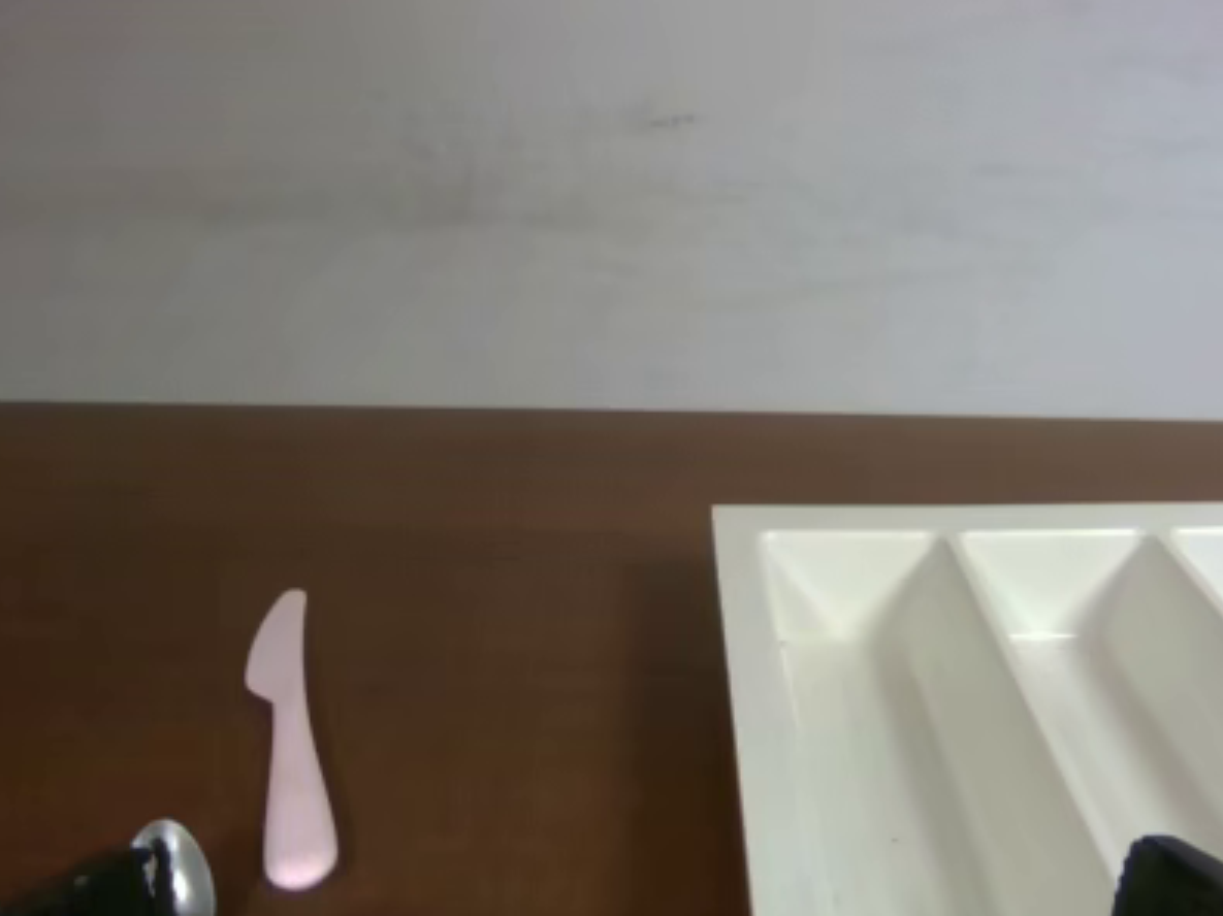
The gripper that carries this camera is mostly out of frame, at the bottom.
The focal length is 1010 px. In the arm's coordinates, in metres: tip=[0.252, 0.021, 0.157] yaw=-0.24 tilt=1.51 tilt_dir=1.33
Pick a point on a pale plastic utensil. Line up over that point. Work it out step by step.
Pale plastic utensil: at (304, 849)
Spot straight below the gripper: below the picture
Error right in the picture ≈ -0.106 m
Error up in the picture ≈ 0.154 m
Picture right, in the arm's axes = (cos(yaw), sin(yaw)) = (cos(-0.24), sin(-0.24)) = (0.971, -0.238)
Picture up, in the arm's axes = (-sin(yaw), cos(yaw)) = (0.238, 0.971)
Move = error right × picture right + error up × picture up = -0.106 × (0.971, -0.238) + 0.154 × (0.238, 0.971) = (-0.066, 0.175) m
Goal = tip + move = (0.252, 0.021) + (-0.066, 0.175) = (0.186, 0.196) m
Length of the move = √((-0.066)² + 0.175²) = 0.187 m
Lined up to begin with (within 0.02 m)? 0.187 ≥ 0.02, so no
